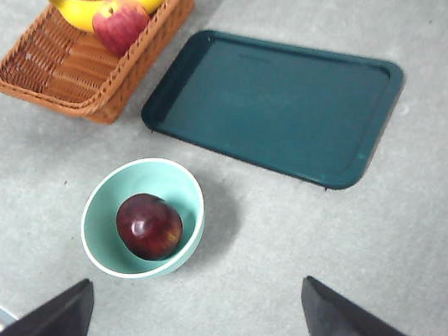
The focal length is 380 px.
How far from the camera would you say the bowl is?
Around 38.9 cm.
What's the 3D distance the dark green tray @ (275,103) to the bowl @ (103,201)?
The distance is about 21.8 cm.
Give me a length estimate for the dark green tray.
Estimated 27.0 cm.
